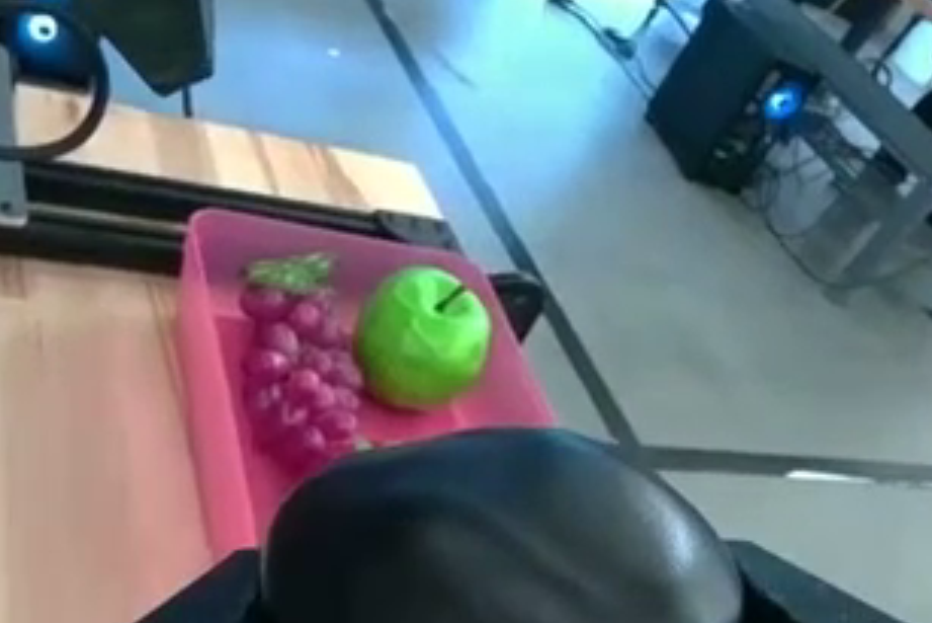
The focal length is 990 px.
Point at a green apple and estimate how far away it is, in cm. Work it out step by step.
Position in the image: (420, 320)
Endpoints: (423, 268), (423, 408)
Span in the image = 408 - 268 = 140 px
Real span: about 8.1 cm
Depth = focal length * real span / span in the image = 990 * 8.1 / 140 = 57.3 cm
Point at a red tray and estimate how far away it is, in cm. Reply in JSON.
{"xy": [238, 466], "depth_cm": 43.1}
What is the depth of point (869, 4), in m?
3.507
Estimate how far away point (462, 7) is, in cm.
374.8
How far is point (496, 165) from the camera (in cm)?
290.1
